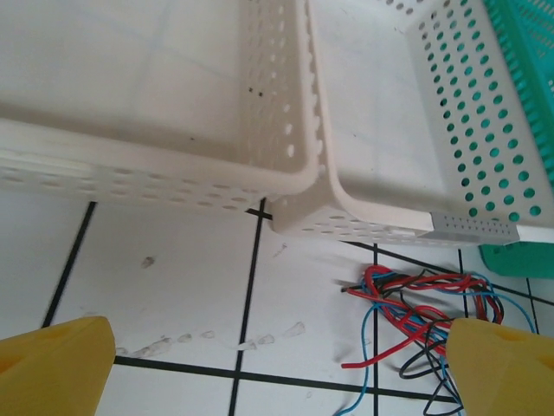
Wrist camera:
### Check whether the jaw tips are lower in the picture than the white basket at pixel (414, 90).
yes

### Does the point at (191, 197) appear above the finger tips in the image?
yes

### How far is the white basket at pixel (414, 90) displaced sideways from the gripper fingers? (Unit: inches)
right by 5.7

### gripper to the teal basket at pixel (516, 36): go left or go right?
right

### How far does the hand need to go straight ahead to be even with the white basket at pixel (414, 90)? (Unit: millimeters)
315

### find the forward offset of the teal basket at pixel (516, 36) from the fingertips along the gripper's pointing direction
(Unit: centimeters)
25.3

